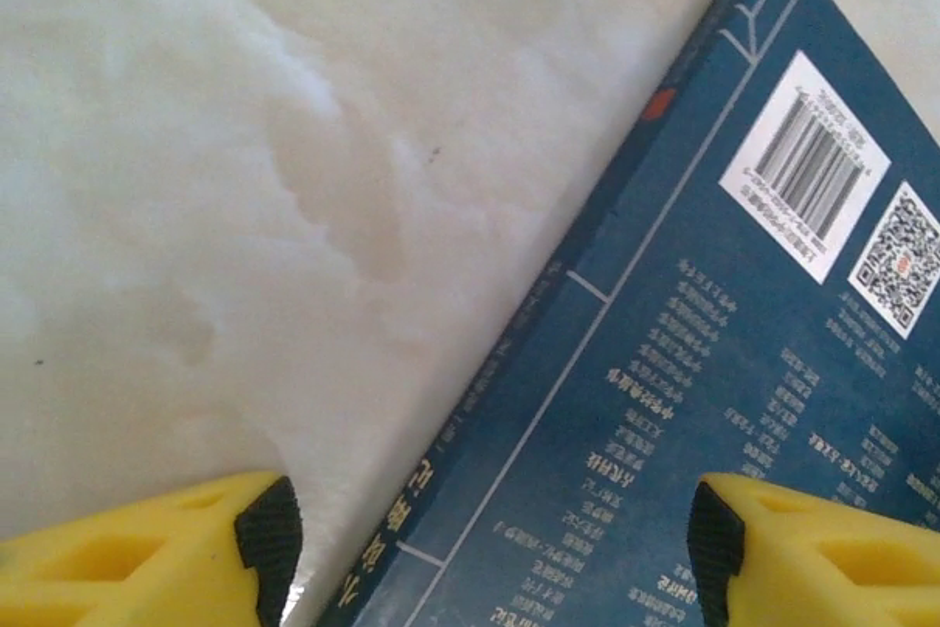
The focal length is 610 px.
If the gripper moves 2 cm in the direction it points, is it still short of the book at [760, 303], or not? yes
Looking at this frame, should the TCP go left to align with the book at [760, 303]? no
How much up-down offset separates the book at [760, 303] from the TCP's approach line in the tool frame? Answer in a sentence. To line the gripper up with the book at [760, 303] in its own frame, it must move 1.8 cm up.
